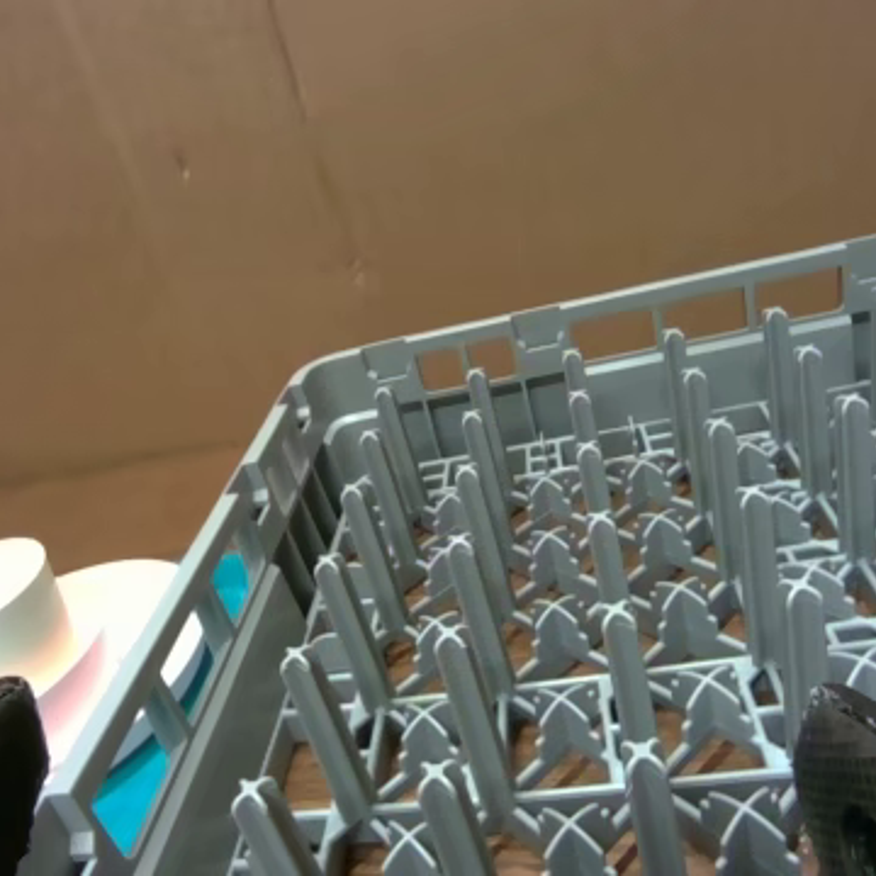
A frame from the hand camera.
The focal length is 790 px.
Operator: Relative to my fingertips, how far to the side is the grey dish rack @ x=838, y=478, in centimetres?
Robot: 18.0cm right.
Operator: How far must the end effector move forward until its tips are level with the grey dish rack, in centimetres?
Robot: It's 23.0cm.
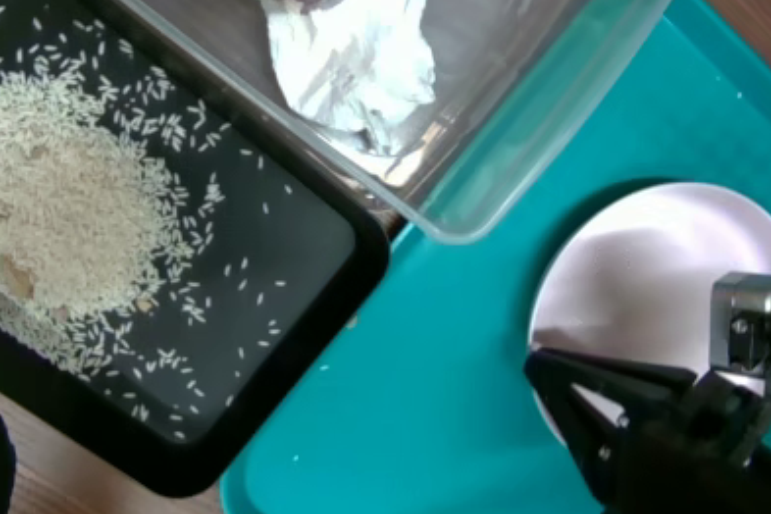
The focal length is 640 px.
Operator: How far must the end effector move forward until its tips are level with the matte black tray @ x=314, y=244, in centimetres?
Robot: It's 25.3cm.
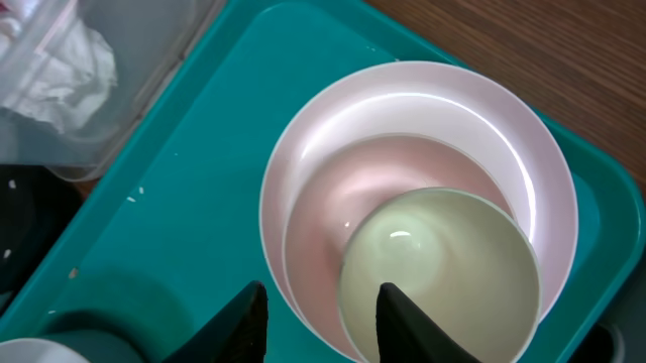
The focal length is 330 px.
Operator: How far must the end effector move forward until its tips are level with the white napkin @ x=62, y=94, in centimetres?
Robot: It's 15.0cm.
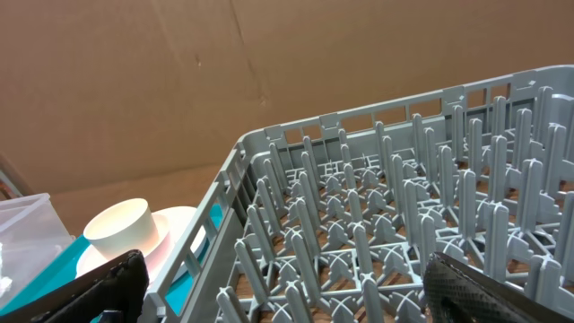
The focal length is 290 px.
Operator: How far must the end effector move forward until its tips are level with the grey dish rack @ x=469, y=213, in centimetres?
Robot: It's 17.2cm.
